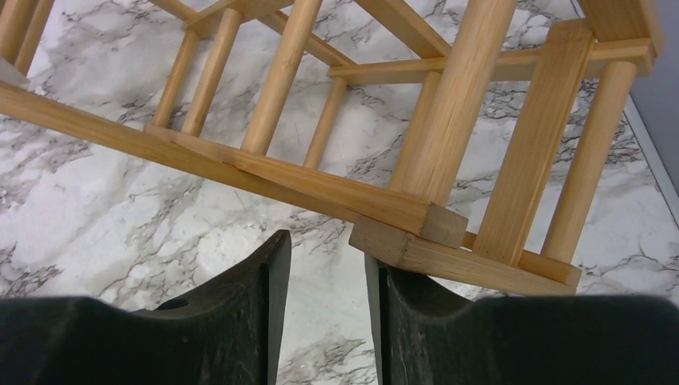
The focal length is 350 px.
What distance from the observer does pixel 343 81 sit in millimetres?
312

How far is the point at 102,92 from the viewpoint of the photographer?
34.9cm

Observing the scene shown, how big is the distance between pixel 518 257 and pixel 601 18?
110 millimetres

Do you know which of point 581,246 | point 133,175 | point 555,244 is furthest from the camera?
point 133,175

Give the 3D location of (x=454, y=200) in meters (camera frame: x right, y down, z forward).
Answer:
(0.103, 0.005, 0.317)

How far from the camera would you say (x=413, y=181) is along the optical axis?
0.10 meters

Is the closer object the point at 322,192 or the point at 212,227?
the point at 322,192

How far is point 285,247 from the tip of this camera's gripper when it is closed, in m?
0.02

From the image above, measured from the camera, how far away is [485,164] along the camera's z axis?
31.6 cm

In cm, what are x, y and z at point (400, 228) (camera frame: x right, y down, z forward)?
(1.6, 0.9, 9.5)

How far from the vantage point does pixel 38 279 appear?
0.35m

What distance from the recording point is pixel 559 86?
6.16 inches

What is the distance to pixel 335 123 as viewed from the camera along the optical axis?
1.078 ft

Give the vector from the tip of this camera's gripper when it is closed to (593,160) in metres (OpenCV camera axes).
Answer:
(0.121, -0.034, 0.008)

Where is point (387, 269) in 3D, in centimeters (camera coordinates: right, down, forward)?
(1.3, 2.1, 9.9)

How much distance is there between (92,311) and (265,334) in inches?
2.70

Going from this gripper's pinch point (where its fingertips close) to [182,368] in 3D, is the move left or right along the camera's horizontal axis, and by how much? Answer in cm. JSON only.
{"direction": "left", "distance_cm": 2.0}

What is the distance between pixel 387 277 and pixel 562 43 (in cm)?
14.8

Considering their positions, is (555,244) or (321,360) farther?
(321,360)

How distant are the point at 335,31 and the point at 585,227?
11.49 inches

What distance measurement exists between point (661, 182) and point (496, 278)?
0.969 feet

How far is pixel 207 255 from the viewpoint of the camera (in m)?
0.33

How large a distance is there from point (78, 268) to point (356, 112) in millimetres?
316

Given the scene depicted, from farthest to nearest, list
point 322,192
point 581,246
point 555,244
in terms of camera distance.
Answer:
point 581,246
point 555,244
point 322,192

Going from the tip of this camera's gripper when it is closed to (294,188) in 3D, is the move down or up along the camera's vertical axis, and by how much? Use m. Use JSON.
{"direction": "up", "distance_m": 0.021}

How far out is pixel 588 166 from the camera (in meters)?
0.16

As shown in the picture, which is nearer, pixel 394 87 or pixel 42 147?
pixel 394 87
